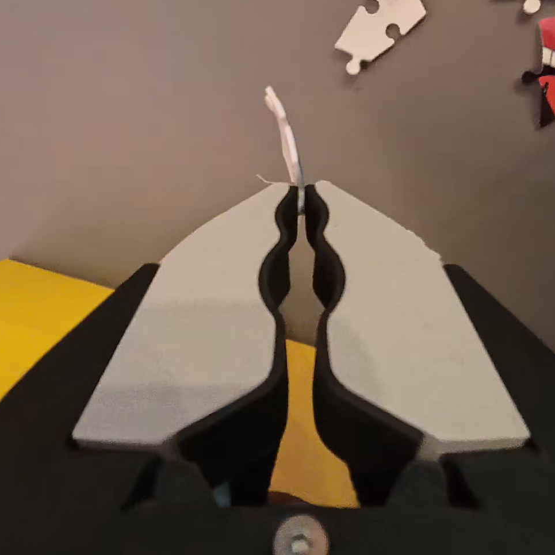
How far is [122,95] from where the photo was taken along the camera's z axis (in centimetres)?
20.8

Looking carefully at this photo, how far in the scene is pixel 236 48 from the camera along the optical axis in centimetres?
18.8

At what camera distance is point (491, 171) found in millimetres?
190

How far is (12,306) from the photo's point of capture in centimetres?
22.1

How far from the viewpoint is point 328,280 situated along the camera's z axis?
9.8 cm

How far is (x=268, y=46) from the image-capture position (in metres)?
0.186

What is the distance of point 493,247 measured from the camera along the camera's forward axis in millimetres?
205

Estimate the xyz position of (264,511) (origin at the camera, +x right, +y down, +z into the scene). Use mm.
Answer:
(-1, 25, 56)

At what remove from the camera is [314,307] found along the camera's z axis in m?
0.239

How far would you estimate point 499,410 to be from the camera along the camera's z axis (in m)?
0.068
